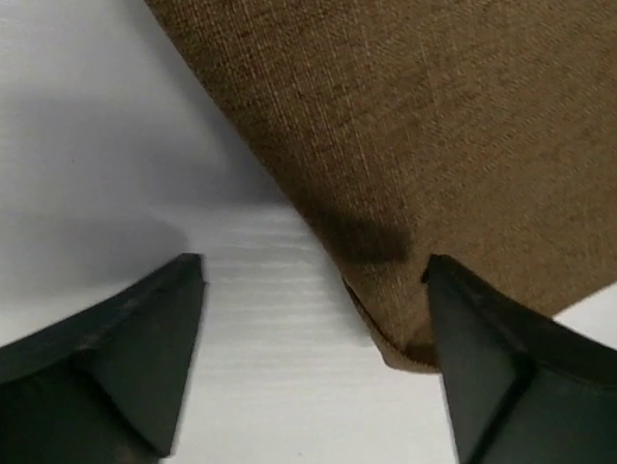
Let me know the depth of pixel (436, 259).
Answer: ~15.3 cm
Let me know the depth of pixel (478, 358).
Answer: ~10.5 cm
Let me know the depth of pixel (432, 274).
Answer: ~15.6 cm
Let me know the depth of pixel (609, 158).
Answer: ~18.5 cm
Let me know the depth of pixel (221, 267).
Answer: ~15.7 cm
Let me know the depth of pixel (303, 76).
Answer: ~12.5 cm
